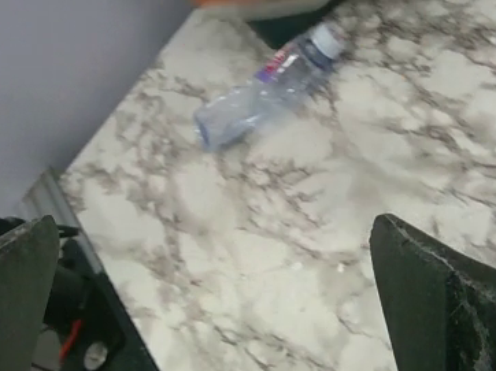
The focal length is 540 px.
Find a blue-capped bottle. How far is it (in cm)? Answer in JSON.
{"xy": [300, 67], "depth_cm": 53.1}
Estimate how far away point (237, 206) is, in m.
0.525
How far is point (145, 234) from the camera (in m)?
0.594
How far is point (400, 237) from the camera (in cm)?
12.2
